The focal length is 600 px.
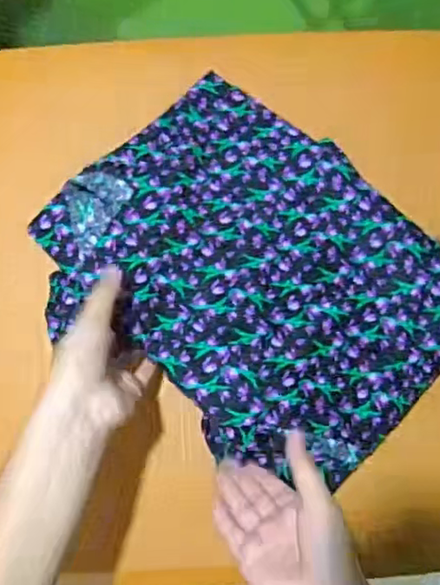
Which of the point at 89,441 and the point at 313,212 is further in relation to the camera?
the point at 313,212

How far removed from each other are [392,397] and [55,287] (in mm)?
292

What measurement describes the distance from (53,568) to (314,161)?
36.5 cm

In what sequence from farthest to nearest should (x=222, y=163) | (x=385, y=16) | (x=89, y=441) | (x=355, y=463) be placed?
(x=385, y=16)
(x=222, y=163)
(x=355, y=463)
(x=89, y=441)

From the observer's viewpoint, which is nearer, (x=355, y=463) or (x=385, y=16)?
(x=355, y=463)

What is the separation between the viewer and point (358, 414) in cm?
46.3

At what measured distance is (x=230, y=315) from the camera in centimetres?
46.2

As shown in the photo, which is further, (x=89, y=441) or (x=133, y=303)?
(x=133, y=303)

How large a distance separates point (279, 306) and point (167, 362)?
0.099 metres

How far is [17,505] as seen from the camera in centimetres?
33.6

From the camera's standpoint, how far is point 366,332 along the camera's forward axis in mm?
475

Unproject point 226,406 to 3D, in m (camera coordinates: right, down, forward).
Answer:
(0.005, 0.085, 0.445)

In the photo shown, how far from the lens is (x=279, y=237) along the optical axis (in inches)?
19.30

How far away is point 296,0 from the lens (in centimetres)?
99.9

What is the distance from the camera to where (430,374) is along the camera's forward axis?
47.6 centimetres

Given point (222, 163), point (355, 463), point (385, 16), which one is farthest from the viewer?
point (385, 16)

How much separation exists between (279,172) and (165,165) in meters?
0.097

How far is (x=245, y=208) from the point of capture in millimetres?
497

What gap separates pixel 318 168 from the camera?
1.662 ft

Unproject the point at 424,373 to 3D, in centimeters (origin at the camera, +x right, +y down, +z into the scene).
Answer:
(16.4, 6.5, 47.4)

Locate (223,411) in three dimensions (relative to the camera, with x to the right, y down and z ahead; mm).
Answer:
(3, 89, 445)

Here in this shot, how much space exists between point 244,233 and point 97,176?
129 mm

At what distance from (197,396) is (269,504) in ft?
0.315
